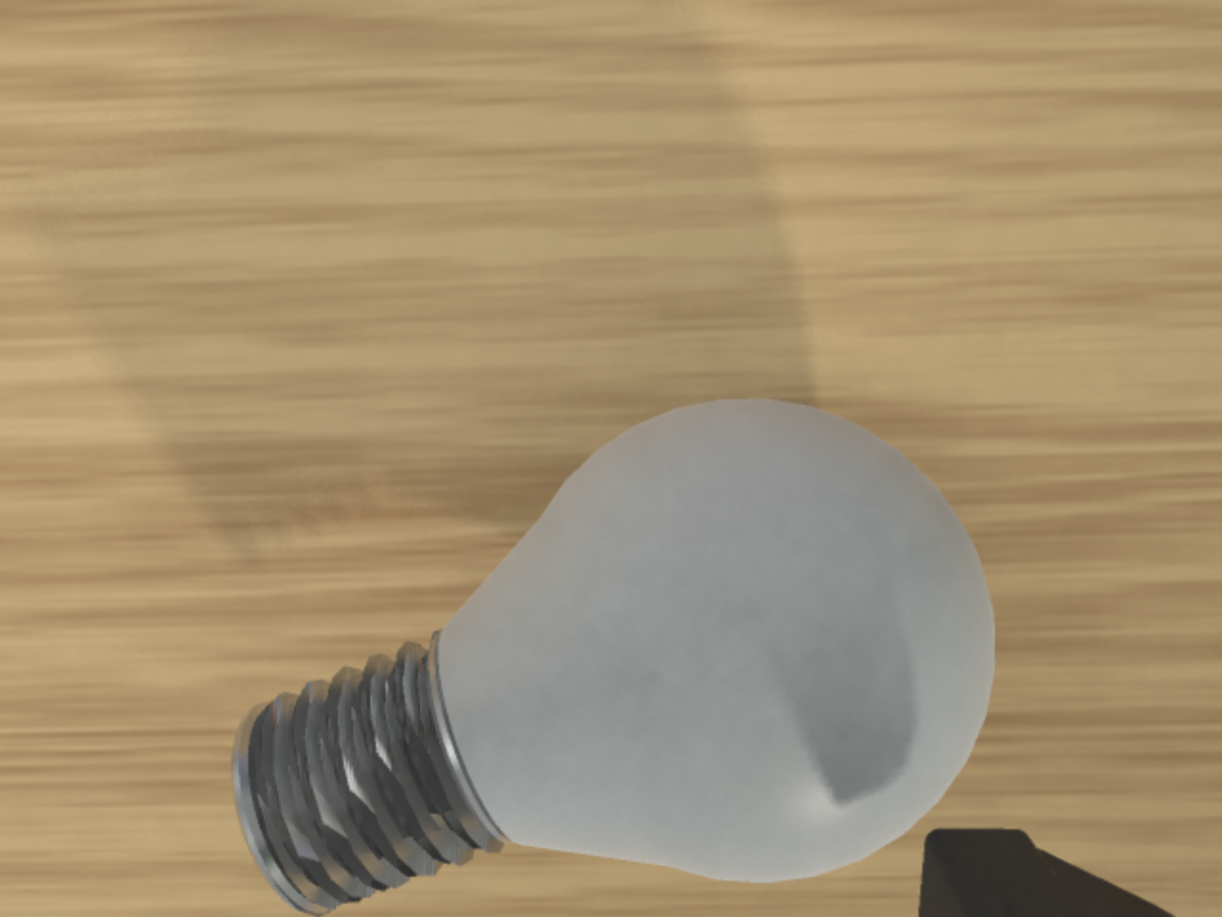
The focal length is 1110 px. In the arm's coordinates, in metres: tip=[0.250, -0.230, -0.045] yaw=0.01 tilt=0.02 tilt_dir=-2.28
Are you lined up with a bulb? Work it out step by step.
Bulb: pixel (653, 675)
Where the gripper would land: (381, 745)
Offset right in the picture ~ 0.028 m
Offset up in the picture ~ 0.017 m
Picture right, in the arm's axes = (cos(yaw), sin(yaw)) = (cos(0.01), sin(0.01)) = (1.000, 0.010)
Picture up, in the arm's axes = (-sin(yaw), cos(yaw)) = (-0.010, 1.000)
Move = offset right * picture right + offset up * picture up = 0.028 * (1.000, 0.010) + 0.017 * (-0.010, 1.000) = (0.028, 0.017) m
New position = tip + move = (0.250, -0.230) + (0.028, 0.017) = (0.278, -0.213) m
Distance to move = sqrt(0.028**2 + 0.017**2) = 0.033 m
Lined up (within 0.02 m)? 0.033 >= 0.02, so no
